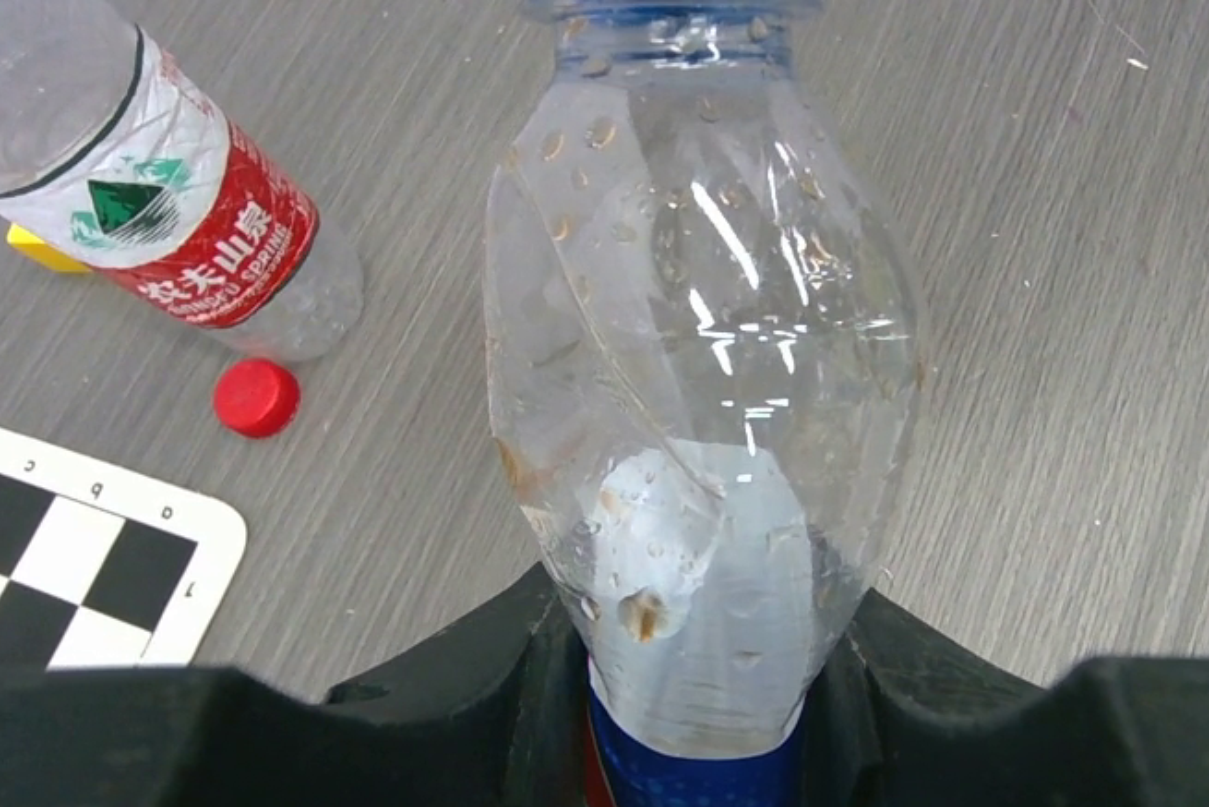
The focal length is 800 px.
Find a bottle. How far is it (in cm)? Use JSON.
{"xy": [80, 137], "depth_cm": 21.1}
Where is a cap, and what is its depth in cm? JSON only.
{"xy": [261, 388], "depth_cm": 31.7}
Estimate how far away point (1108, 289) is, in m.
0.29
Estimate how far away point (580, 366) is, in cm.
8.2
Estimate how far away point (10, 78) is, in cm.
19.4
